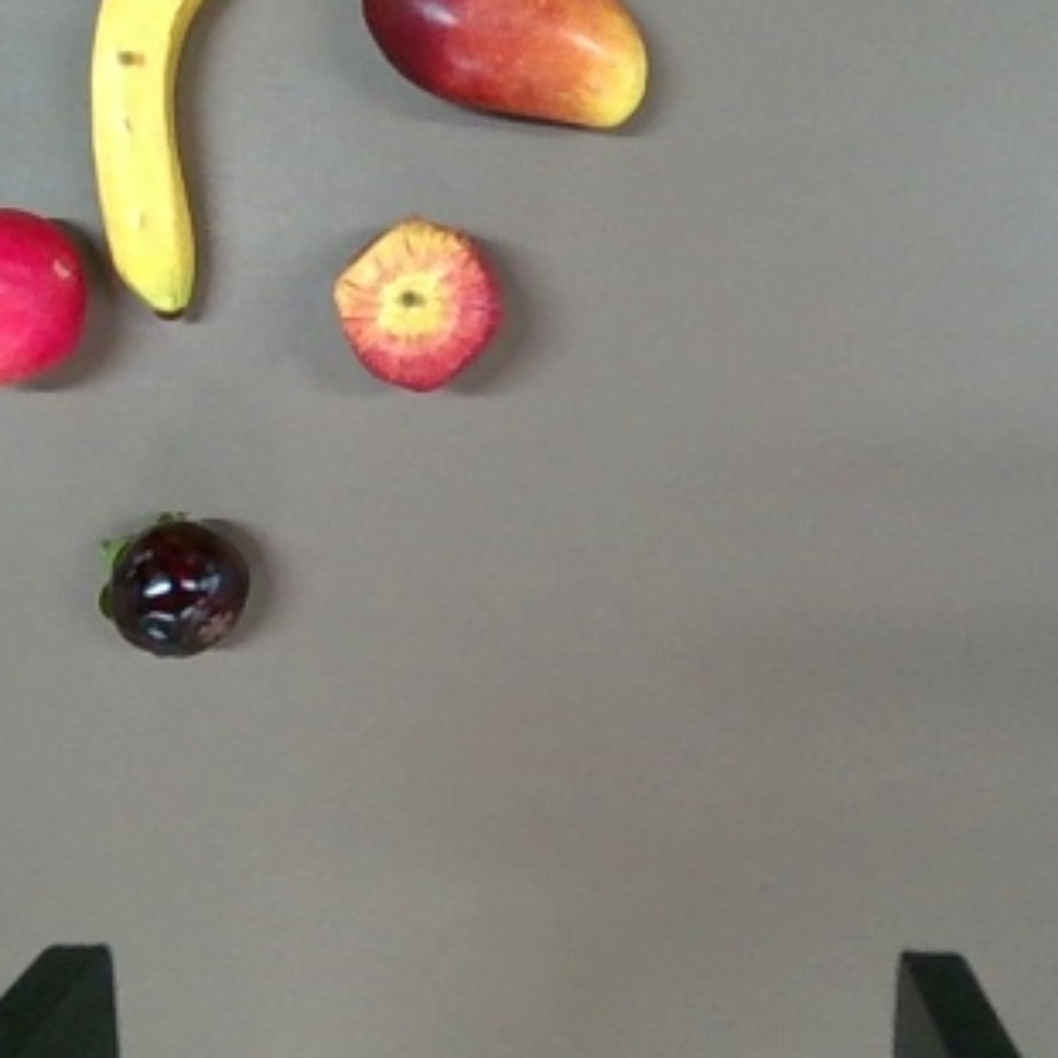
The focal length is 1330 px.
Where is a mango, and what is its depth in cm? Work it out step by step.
Position in the image: (503, 32)
Edge pixels: (363, 3), (651, 61)
Size in the image = √((651 − 363)² + (61 − 3)²) = 294 px
Physical size ≈ 11.9 cm
Distance from the camera = focal length × physical size / size in the image = 1330 × 11.9 / 294 = 53.8 cm
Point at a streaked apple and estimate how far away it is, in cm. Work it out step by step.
Position in the image: (414, 305)
Edge pixels: (362, 362), (478, 246)
Size in the image = √((478 − 362)² + (362 − 246)²) = 164 px
Physical size ≈ 6.7 cm
Distance from the camera = focal length × physical size / size in the image = 1330 × 6.7 / 164 = 54.3 cm
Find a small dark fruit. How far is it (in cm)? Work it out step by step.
Position in the image: (175, 585)
Edge pixels: (111, 567), (244, 611)
Size in the image = √((244 − 111)² + (611 − 567)²) = 140 px
Physical size ≈ 5.9 cm
Distance from the camera = focal length × physical size / size in the image = 1330 × 5.9 / 140 = 56.1 cm
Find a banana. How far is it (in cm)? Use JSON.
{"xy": [155, 73], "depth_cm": 54.6}
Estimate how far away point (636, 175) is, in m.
0.589
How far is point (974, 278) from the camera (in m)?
0.598
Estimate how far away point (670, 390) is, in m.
0.606
